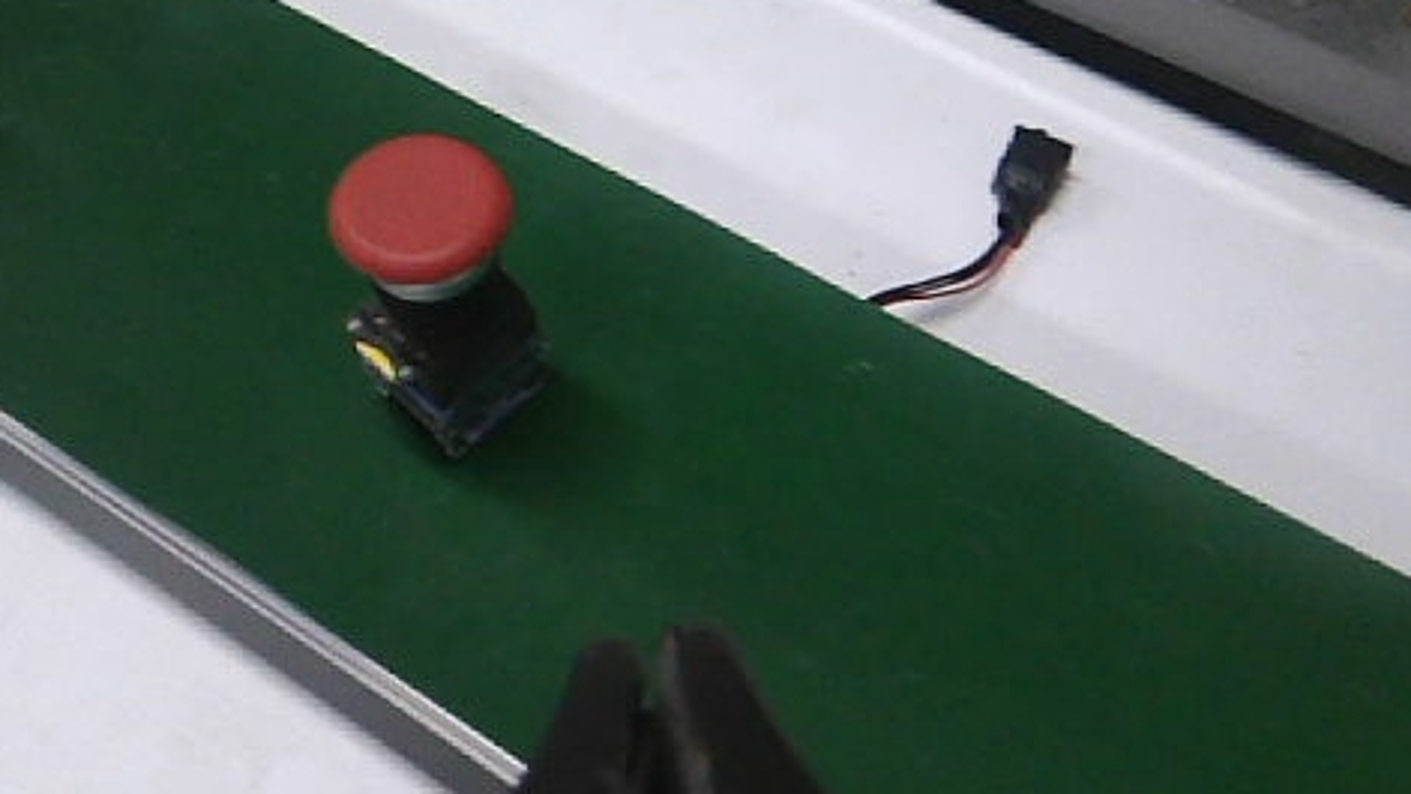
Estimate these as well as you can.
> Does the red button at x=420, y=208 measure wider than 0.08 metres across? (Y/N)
N.
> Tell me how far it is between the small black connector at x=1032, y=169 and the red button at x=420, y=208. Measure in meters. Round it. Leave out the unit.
0.24
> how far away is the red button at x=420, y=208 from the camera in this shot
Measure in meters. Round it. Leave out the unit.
0.30
